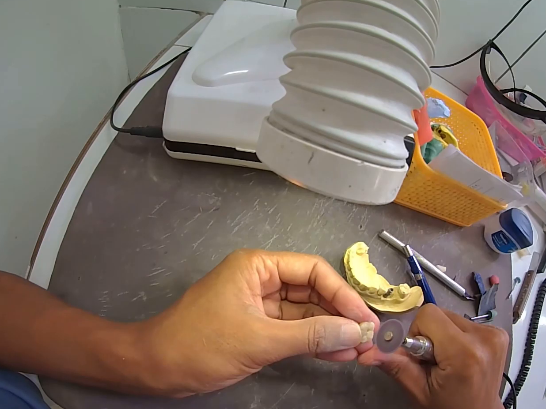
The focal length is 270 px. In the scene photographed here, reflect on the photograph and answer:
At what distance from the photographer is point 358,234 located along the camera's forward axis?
22.4cm

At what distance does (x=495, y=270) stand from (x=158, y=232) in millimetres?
365

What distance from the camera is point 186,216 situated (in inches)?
8.03

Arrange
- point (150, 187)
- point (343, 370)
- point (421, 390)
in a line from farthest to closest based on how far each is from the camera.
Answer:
point (150, 187), point (343, 370), point (421, 390)

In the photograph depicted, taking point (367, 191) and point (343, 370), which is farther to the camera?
point (367, 191)

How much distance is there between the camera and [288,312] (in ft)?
0.536

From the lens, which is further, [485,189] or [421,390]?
[485,189]

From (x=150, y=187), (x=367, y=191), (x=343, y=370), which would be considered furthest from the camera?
(x=367, y=191)

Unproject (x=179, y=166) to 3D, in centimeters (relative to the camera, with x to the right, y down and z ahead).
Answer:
(-8.0, -3.4, 22.1)

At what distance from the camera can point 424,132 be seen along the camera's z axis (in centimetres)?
19.3

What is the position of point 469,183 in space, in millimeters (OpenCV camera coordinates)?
(165, -23, 186)

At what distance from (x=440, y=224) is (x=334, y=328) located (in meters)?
0.194

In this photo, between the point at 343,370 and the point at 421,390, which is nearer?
the point at 421,390

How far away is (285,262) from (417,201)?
156 mm

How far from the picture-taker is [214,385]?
0.104 meters

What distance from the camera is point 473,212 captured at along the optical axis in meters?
0.220

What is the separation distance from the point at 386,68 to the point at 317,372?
0.195 m

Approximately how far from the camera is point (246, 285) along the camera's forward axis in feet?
0.454

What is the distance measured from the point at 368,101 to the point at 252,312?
0.107 meters

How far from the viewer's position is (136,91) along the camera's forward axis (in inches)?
9.76

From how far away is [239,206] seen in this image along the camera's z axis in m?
0.215

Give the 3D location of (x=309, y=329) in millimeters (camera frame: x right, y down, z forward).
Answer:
(18, 61, 123)

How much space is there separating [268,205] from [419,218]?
15.2cm
